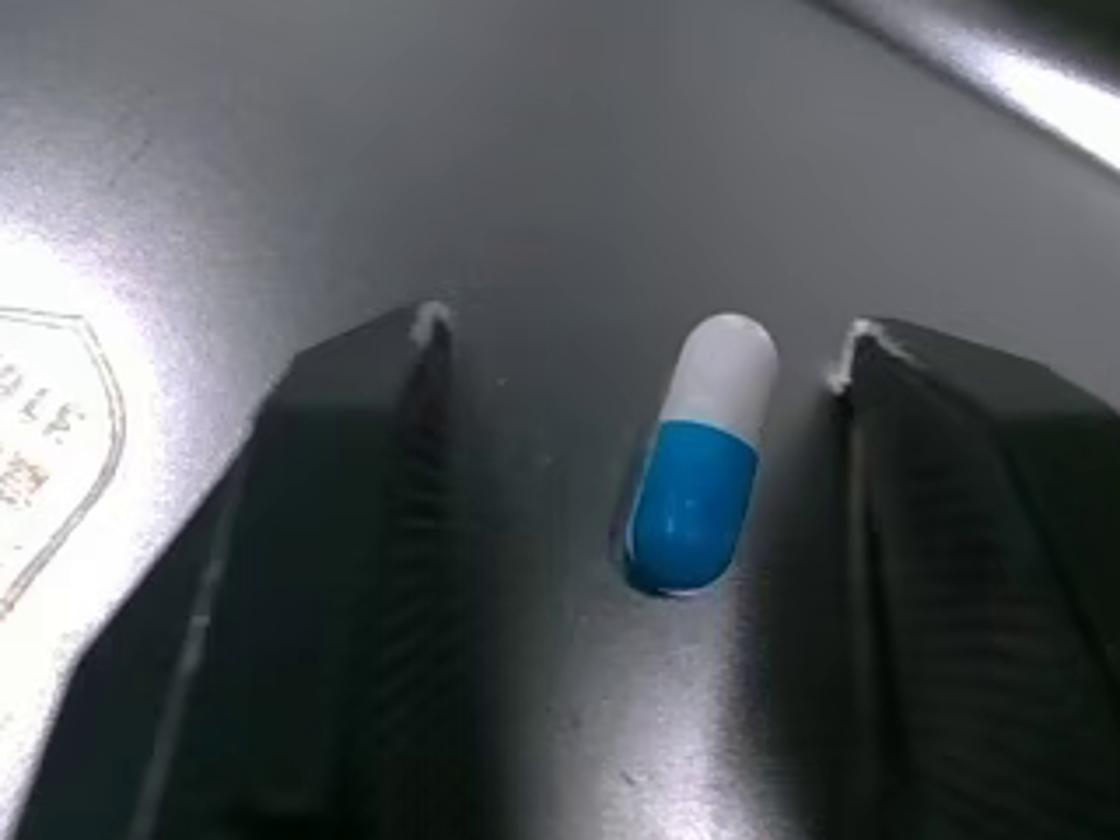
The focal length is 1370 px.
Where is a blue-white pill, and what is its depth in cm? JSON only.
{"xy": [680, 533], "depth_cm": 9.9}
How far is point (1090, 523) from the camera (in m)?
0.07
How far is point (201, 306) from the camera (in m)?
0.11
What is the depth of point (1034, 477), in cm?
7.1
